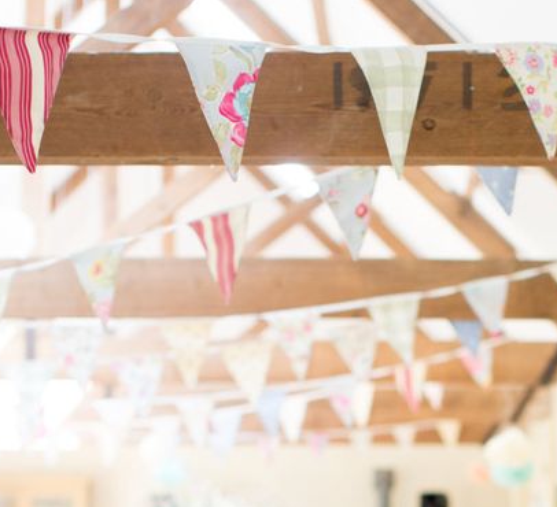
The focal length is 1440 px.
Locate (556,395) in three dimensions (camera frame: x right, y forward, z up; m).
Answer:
(2.07, 10.61, -1.06)

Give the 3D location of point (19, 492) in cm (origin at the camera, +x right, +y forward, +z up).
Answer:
(-249, 1405, -231)

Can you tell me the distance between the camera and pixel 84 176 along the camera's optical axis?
11.7 metres

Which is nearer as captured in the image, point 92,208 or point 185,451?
point 92,208

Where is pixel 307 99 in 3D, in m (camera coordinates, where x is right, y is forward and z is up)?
(0.08, 3.78, 0.41)

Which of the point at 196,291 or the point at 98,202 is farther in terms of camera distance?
the point at 98,202

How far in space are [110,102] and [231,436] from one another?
20.9 ft

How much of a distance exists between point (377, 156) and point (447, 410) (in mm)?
8569

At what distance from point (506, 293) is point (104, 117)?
3.03 m

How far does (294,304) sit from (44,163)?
2.79 metres

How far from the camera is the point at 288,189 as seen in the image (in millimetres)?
4677

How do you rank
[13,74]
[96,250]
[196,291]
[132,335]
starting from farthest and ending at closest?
[132,335]
[196,291]
[96,250]
[13,74]

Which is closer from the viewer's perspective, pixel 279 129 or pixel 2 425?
pixel 279 129

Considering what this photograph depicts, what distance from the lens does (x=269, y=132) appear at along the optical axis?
12.4 ft

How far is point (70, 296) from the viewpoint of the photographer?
6.44 meters

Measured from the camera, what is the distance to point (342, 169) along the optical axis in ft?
14.8

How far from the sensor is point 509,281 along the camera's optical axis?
6491mm

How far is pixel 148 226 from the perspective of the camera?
900cm

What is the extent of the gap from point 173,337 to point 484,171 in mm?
2478

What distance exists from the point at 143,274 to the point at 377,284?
107 cm

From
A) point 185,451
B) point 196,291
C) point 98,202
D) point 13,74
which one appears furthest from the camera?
point 185,451

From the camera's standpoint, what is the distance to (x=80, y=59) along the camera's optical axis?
12.5 feet

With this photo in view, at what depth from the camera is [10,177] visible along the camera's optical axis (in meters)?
10.8
